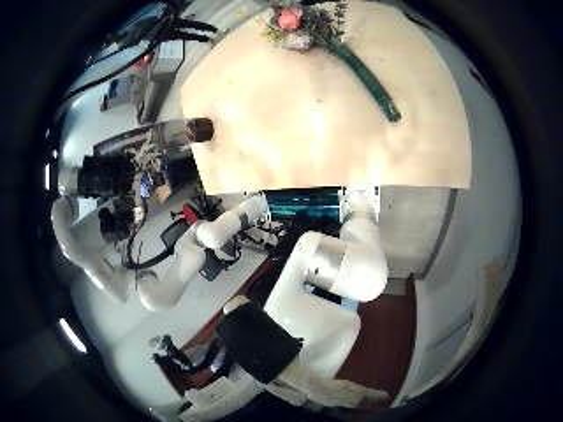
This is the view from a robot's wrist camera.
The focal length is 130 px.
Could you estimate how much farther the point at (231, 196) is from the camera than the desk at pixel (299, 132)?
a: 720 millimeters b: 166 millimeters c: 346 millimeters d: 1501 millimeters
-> d: 1501 millimeters
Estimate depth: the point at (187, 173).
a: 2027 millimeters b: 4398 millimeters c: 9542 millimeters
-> a: 2027 millimeters
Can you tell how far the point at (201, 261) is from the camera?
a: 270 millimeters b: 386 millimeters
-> b: 386 millimeters
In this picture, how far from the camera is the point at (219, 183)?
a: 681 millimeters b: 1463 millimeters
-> a: 681 millimeters
